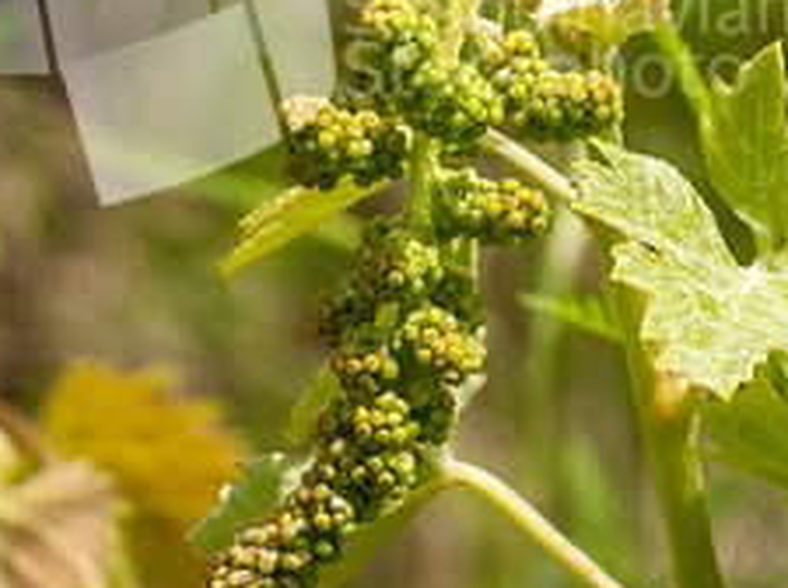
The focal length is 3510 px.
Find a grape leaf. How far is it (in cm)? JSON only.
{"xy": [285, 222], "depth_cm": 35.7}
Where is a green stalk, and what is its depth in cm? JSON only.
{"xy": [702, 582], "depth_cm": 36.4}
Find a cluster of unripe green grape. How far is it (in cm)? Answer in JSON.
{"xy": [404, 253], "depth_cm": 34.0}
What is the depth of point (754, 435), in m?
0.357
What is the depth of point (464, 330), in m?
0.343
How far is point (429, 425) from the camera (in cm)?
33.9
